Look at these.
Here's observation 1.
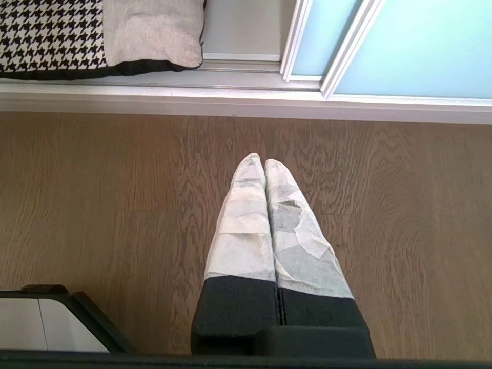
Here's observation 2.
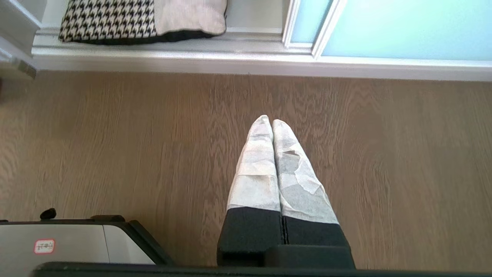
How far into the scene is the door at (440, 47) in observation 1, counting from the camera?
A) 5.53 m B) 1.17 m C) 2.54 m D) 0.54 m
D) 0.54 m
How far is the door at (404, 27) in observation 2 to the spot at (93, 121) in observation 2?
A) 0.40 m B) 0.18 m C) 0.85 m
C) 0.85 m
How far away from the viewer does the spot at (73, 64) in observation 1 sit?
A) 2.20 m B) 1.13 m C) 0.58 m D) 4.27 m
C) 0.58 m
